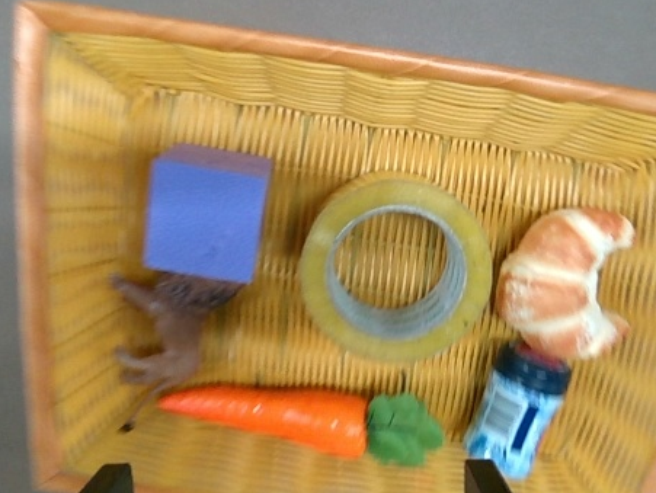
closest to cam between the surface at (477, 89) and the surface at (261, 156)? That would be the surface at (477, 89).
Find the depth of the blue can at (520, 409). 346 mm or so.
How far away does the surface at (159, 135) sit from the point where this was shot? Roughly 354 mm.
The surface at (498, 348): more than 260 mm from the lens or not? Yes.
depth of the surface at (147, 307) 351 mm from the camera.
